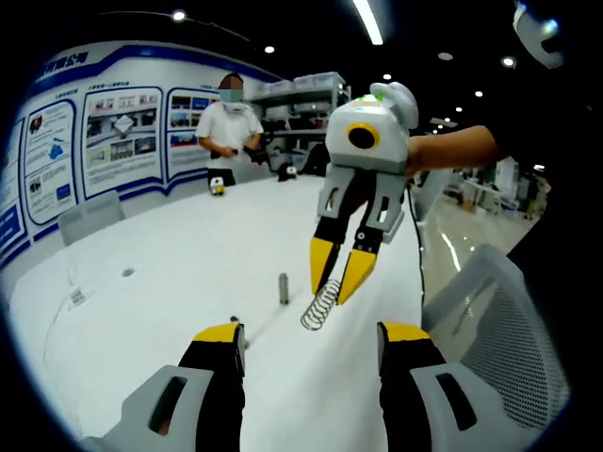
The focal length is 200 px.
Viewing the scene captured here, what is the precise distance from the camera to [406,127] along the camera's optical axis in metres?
0.143

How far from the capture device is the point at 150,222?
0.643 meters

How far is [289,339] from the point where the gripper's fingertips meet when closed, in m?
0.167

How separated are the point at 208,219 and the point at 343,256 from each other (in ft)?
1.676

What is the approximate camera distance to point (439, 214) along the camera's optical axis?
330.1 centimetres

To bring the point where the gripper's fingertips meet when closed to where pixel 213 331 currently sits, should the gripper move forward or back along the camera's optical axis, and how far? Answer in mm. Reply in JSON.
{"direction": "back", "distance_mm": 31}

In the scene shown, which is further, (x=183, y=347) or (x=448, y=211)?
(x=448, y=211)

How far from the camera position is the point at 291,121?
2277 mm

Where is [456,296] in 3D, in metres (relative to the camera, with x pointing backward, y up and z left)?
(-0.240, -0.105, -0.238)

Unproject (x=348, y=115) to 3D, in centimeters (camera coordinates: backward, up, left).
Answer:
(-13.6, 9.1, -3.2)

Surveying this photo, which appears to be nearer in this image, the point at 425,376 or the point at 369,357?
the point at 425,376

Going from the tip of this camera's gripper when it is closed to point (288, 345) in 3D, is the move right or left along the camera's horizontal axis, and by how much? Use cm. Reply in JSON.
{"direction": "left", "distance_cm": 2.9}

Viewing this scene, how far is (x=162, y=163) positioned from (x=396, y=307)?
2.400m

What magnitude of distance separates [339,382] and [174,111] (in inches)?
101.79

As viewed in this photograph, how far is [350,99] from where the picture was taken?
233.4 cm

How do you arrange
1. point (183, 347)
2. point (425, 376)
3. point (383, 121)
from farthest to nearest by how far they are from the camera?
point (183, 347), point (383, 121), point (425, 376)

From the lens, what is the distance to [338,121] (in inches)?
5.63

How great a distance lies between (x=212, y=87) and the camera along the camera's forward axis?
6.229 ft

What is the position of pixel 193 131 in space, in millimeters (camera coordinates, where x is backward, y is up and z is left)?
(-1930, 1207, 1384)

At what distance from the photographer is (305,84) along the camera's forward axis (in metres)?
2.095

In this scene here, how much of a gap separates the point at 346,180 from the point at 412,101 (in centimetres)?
10.0

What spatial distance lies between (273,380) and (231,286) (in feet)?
0.677

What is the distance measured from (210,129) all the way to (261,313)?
137.8cm

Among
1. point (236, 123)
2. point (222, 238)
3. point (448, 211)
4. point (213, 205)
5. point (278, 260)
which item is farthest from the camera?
point (448, 211)

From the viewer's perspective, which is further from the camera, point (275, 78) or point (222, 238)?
point (275, 78)

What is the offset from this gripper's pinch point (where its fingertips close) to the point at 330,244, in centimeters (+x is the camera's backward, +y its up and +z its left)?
(-5.0, 4.7, -1.6)

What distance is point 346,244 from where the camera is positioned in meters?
0.533
